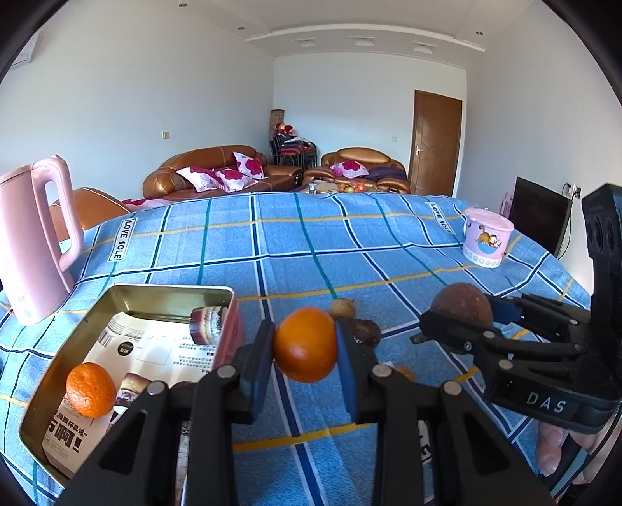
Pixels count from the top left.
The photo places the pink tin box at pixel x=117, y=339 at a depth of 17.5 centimeters.
The actual distance between the pink tin box at pixel x=117, y=339 and the blue checked tablecloth at pixel x=311, y=241 is close to 28.4 centimeters.
A string stretched from point x=371, y=102 to the dark fruit at pixel x=366, y=332 would measure 431.3 centimeters.
The distance from the camera to point x=264, y=262 is 30.7 centimeters.
As the crow flies, point x=110, y=322 to point x=264, y=262 is 20.6 centimeters.
The 3D distance between point x=186, y=357 and point x=250, y=121 comes to 403.1 centimeters.
